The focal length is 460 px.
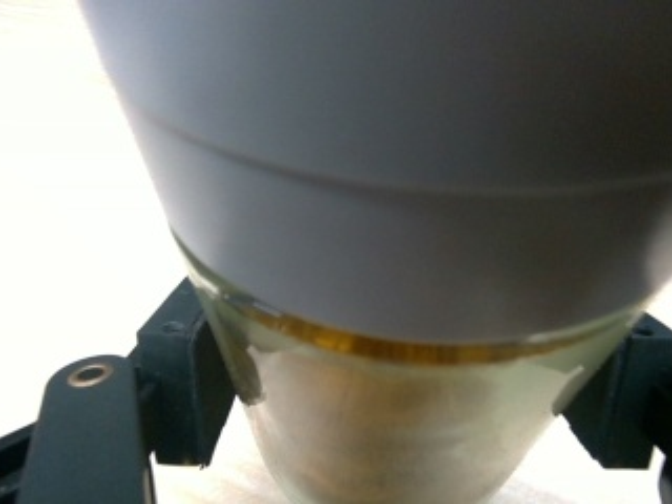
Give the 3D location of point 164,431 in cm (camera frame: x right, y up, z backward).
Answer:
(-2.8, -2.9, -7.4)

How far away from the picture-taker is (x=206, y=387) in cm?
7.6

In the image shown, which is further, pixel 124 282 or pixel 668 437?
pixel 124 282

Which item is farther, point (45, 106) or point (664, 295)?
point (45, 106)

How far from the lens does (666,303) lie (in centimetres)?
15.8

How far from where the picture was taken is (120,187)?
0.200m

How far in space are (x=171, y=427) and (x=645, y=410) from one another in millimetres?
77

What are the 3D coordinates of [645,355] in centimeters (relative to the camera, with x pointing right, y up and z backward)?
(4.9, -1.6, -7.1)

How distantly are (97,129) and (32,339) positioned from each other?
133mm

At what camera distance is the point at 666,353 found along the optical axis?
7.1cm

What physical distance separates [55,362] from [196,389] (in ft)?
0.296

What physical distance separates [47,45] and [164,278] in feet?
0.837

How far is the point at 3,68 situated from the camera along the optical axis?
0.937 feet

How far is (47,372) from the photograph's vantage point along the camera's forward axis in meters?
0.134

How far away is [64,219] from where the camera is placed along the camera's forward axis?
184 mm

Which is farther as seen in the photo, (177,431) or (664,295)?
(664,295)

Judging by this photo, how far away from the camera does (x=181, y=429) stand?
74mm
